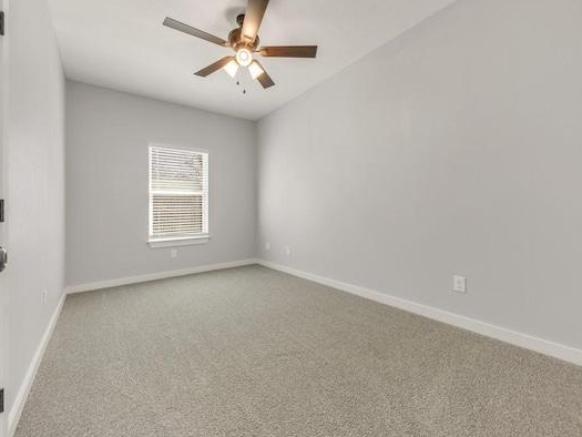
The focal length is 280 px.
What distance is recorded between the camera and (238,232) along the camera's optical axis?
487cm

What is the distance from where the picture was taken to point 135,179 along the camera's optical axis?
3.85 m

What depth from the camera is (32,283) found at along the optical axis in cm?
165

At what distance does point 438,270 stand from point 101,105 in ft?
14.2

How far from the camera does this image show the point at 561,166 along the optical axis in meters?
1.84

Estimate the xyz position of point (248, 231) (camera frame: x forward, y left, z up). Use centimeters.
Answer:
(499, 75, -22)

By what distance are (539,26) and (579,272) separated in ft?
5.39

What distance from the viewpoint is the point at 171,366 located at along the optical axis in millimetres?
1801

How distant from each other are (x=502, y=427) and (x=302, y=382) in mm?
952

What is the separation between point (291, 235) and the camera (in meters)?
4.27

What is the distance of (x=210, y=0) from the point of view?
2.18 m

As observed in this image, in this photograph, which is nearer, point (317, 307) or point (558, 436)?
point (558, 436)

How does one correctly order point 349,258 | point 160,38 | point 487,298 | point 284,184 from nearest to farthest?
point 487,298 < point 160,38 < point 349,258 < point 284,184

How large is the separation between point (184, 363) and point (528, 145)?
275 centimetres

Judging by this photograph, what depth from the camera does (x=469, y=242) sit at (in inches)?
90.2

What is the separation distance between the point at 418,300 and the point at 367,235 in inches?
32.0

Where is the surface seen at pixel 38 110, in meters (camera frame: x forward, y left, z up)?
(1.77, 1.61, 0.69)

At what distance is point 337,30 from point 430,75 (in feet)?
3.09

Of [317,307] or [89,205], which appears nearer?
[317,307]

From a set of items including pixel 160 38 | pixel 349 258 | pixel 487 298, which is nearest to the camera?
pixel 487 298

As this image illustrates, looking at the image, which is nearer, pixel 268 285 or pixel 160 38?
pixel 160 38

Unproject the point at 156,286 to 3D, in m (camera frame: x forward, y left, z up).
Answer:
(3.64, 1.73, -0.88)

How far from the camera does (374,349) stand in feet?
6.56
